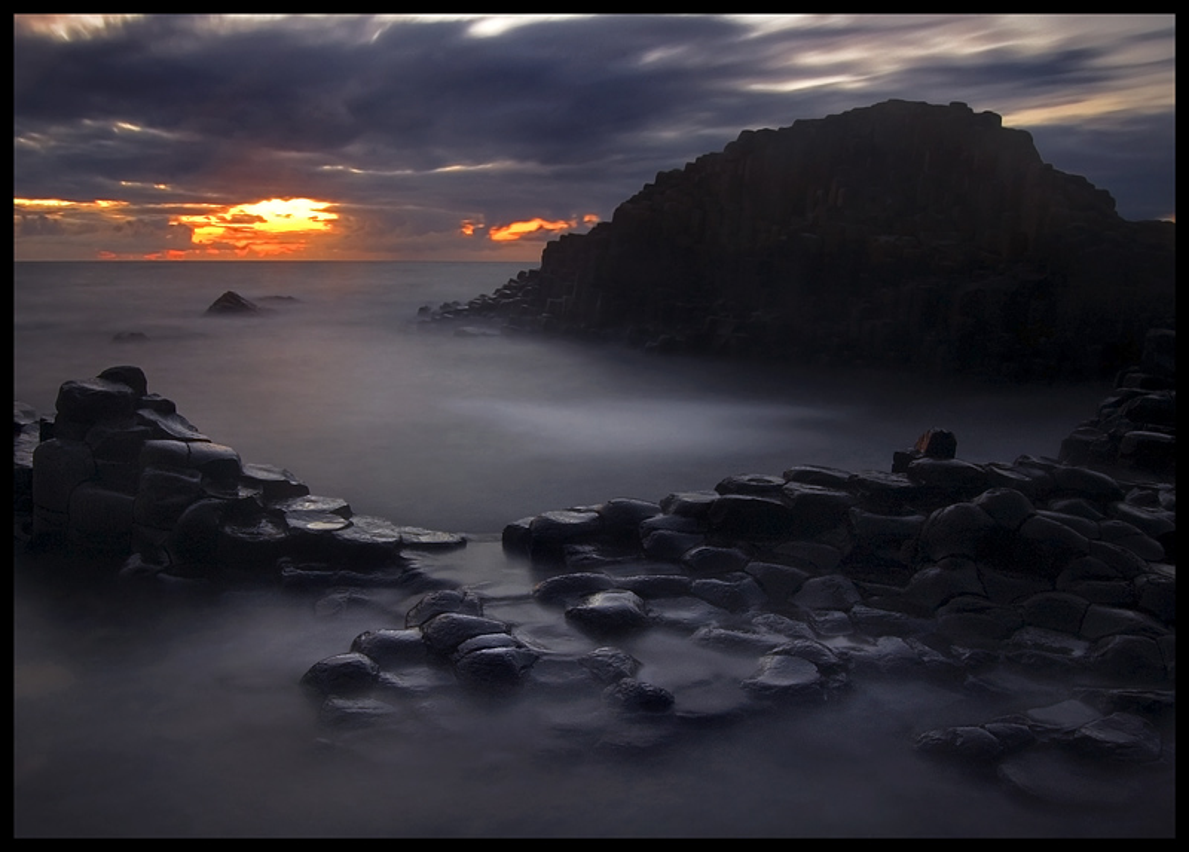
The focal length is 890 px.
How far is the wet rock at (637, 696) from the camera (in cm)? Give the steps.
Edge pixels: (609, 687), (673, 706)
Real span ≈ 31.2 cm
Apparent span = √((673 − 609)² + (706 − 687)²) = 67 px
Depth = focal length × real span ÷ apparent span = 890 × 31.2 ÷ 67 = 414.4 cm
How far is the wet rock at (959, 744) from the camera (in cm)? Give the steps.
Edge pixels: (915, 744), (1002, 744)
Real span ≈ 37.3 cm
Apparent span = 1002 − 915 = 87 px
Depth = focal length × real span ÷ apparent span = 890 × 37.3 ÷ 87 = 381.6 cm
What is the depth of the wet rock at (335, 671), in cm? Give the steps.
Edge pixels: (300, 681), (379, 670)
Real span ≈ 39.7 cm
Apparent span = √((379 − 300)² + (681 − 670)²) = 80 px
Depth = focal length × real span ÷ apparent span = 890 × 39.7 ÷ 80 = 441.7 cm
